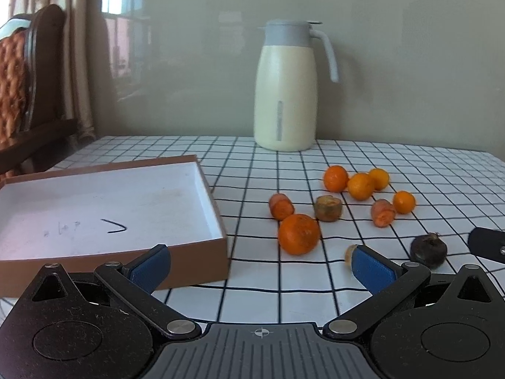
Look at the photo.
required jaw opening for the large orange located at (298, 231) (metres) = 0.042
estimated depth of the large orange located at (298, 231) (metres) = 0.260
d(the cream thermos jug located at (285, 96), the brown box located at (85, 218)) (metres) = 0.411
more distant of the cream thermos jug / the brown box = cream thermos jug
